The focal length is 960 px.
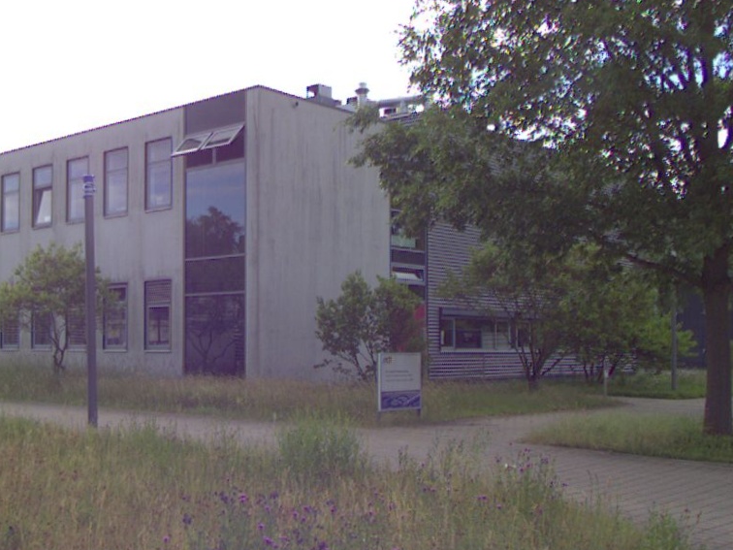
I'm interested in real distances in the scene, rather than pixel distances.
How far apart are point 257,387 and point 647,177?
887 centimetres

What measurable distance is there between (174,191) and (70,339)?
6.28 meters

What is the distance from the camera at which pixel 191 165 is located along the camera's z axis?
26.8 m

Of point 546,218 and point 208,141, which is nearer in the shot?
point 546,218

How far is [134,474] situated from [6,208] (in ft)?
103

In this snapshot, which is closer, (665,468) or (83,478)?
(83,478)

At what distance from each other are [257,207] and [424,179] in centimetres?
997

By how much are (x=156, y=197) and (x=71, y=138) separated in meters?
4.60

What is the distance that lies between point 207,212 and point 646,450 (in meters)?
16.5

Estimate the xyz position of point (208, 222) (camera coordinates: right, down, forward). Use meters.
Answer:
(-4.56, -1.49, 27.63)

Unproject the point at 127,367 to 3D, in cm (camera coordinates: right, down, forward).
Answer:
(-632, 235, 2490)

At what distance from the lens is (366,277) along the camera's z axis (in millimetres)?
28987

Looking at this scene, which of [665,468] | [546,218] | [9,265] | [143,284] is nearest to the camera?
[665,468]

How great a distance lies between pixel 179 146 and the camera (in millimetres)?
28051

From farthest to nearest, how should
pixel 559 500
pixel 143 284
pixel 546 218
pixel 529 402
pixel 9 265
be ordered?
pixel 9 265
pixel 143 284
pixel 529 402
pixel 546 218
pixel 559 500

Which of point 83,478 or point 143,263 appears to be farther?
point 143,263

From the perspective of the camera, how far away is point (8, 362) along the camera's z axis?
25.8 metres

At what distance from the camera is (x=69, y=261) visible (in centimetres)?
2525

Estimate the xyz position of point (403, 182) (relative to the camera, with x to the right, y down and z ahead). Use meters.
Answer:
(0.53, -1.44, 16.37)

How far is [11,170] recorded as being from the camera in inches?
1258

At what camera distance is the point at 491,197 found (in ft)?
45.9

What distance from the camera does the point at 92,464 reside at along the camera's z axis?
30.3 ft

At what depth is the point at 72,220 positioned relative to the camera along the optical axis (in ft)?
97.7
